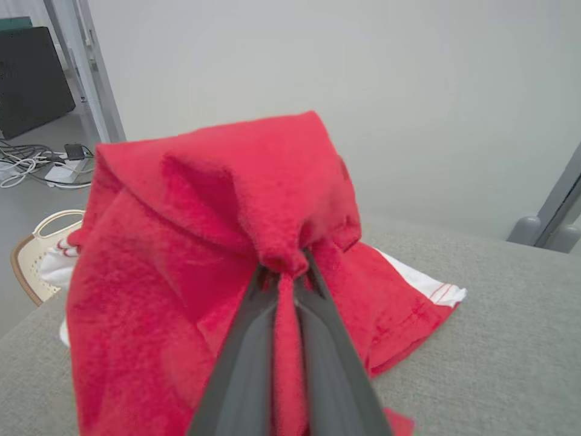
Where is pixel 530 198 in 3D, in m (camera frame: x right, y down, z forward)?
(0.462, -0.038, 0.556)

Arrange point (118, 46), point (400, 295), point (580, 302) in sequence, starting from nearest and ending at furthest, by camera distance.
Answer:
1. point (400, 295)
2. point (580, 302)
3. point (118, 46)

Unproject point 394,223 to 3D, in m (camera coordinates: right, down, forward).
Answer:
(0.117, 0.007, 0.331)

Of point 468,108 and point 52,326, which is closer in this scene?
point 52,326

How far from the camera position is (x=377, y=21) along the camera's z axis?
0.491m

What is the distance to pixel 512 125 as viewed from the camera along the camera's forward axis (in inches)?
19.80

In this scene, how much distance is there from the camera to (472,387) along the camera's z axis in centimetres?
17.1

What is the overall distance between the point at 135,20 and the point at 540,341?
0.815 meters

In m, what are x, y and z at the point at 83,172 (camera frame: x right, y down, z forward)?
(-0.878, -0.192, 1.266)

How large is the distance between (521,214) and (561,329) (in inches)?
18.16

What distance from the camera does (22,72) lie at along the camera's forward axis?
4.755 ft

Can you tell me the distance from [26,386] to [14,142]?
1841 mm

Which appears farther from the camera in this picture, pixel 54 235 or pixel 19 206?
pixel 19 206

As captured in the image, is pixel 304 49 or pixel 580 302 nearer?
pixel 580 302

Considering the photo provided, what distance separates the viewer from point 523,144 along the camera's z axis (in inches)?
20.17

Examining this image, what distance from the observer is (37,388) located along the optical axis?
178 mm

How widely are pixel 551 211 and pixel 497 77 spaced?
29.0 cm

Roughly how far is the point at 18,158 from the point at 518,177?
1.841m

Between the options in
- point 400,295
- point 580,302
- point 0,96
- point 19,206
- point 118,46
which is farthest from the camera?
point 0,96

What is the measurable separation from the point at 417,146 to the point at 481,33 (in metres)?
0.199

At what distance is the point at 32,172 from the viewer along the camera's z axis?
1266 mm

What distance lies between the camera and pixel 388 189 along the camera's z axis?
2.109ft

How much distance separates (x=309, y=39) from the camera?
0.538 metres
